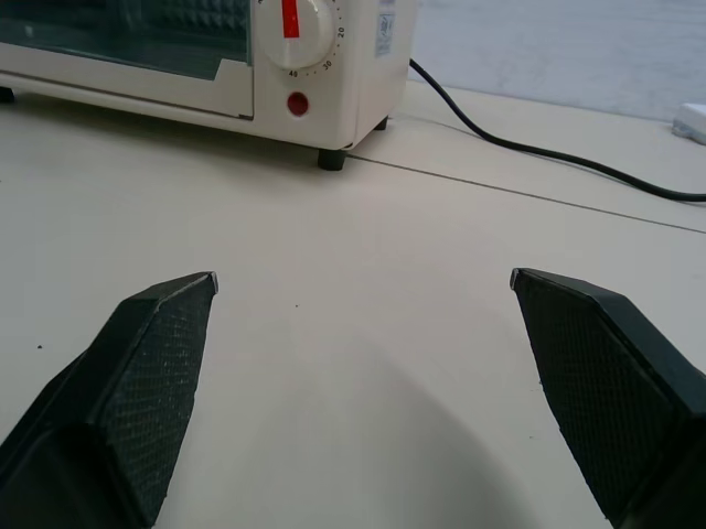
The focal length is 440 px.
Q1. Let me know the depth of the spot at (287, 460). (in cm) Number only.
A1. 11.0

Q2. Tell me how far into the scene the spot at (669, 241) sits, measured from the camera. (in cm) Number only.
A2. 23.6

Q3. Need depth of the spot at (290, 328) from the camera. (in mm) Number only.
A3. 153

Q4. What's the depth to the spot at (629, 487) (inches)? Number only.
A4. 2.5

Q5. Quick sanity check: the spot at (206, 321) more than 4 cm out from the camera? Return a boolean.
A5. true

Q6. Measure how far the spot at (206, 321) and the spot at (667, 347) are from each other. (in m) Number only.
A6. 0.085

